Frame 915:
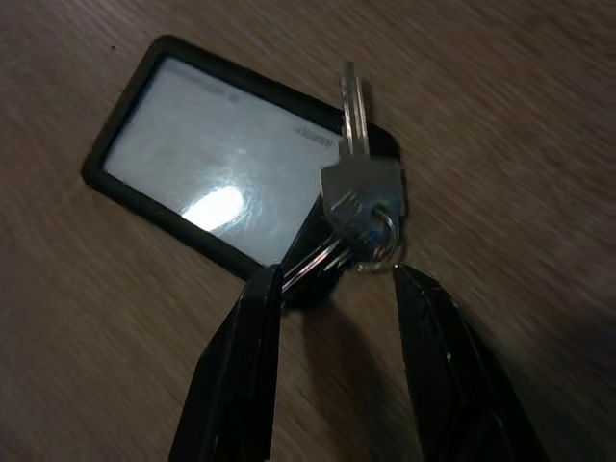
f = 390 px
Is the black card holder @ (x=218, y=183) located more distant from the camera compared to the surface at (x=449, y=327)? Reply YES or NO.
YES
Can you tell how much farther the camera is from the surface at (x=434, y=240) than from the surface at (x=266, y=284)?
2.9 cm
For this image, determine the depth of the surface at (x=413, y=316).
9.1 cm
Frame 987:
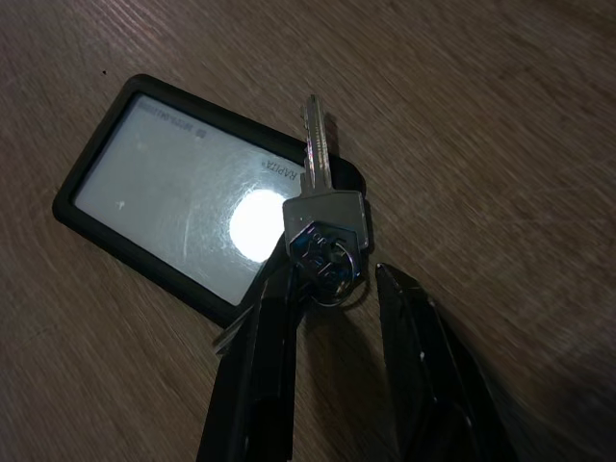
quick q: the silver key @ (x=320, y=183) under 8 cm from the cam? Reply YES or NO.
NO
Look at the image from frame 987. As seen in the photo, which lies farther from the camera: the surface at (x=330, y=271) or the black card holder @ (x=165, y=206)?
the black card holder @ (x=165, y=206)
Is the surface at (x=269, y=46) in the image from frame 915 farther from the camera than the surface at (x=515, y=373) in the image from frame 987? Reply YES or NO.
YES
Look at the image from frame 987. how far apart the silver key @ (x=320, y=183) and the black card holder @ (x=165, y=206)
5.9 cm
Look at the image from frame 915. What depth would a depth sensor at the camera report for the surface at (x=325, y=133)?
13.3 cm
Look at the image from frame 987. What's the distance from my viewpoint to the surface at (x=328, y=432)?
11.6 cm
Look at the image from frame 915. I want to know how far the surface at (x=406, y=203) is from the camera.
12.6 cm
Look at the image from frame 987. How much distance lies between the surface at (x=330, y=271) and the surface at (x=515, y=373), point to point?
5.8 cm
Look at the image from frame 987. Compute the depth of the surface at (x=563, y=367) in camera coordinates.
10.4 cm
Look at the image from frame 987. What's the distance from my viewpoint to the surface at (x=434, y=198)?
12.1 cm
